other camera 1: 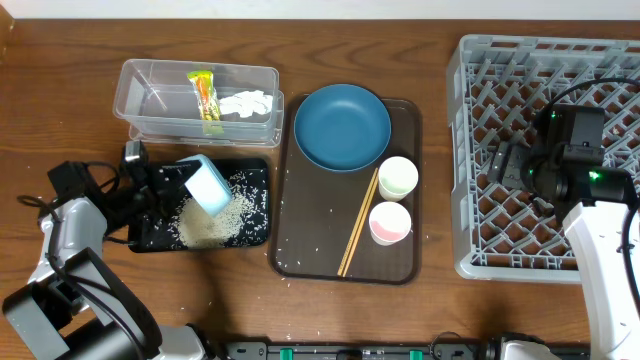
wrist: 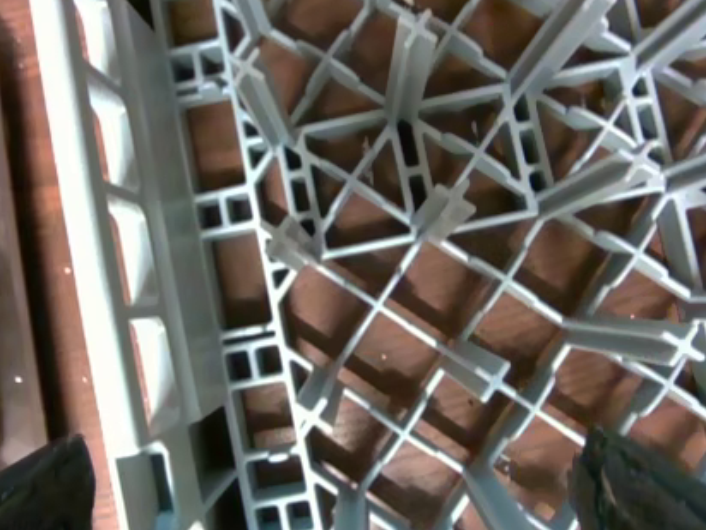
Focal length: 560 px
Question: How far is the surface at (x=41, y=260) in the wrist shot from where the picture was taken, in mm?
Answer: It's 257 mm away.

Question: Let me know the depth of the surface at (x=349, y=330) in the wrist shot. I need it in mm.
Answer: Roughly 251 mm from the viewpoint.

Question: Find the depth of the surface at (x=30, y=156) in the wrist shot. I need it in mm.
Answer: Looks like 260 mm.

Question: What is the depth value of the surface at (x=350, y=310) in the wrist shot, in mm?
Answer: That's 251 mm.

